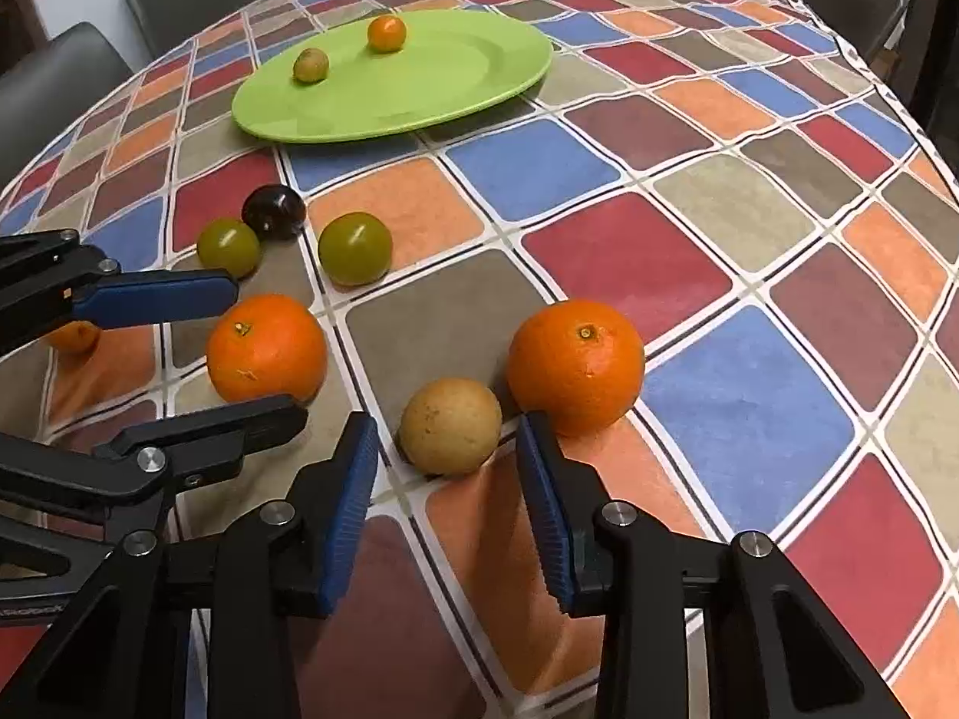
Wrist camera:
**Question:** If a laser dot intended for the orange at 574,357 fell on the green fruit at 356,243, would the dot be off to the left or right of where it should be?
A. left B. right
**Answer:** A

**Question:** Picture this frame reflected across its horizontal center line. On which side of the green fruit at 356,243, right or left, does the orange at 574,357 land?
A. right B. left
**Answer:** A

